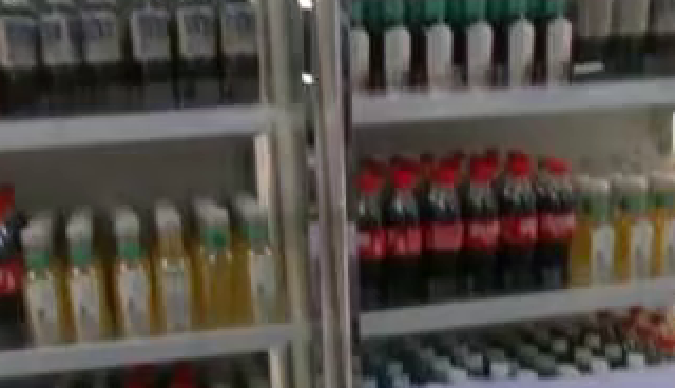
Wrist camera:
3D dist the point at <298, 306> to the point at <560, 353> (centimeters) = 59.9
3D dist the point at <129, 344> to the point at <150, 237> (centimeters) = 18.6
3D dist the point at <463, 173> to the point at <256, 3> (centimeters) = 48.6
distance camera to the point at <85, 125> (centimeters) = 105.5
